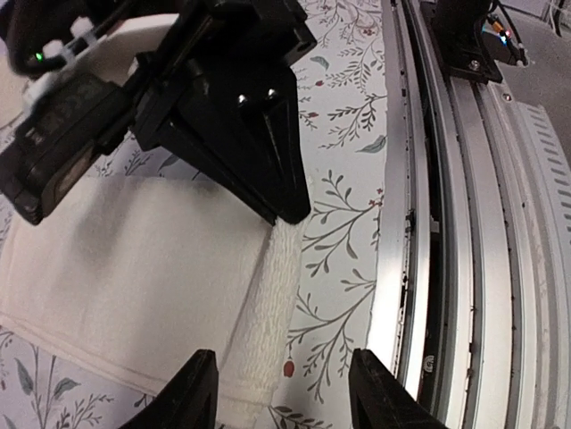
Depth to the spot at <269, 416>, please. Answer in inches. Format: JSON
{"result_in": 5.0}
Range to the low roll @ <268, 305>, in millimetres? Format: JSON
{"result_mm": 150}
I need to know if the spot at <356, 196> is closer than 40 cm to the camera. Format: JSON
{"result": true}
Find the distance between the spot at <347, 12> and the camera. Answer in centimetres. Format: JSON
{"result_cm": 33.7}
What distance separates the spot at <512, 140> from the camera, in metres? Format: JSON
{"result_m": 0.200}
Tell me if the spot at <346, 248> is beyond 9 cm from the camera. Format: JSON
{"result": true}
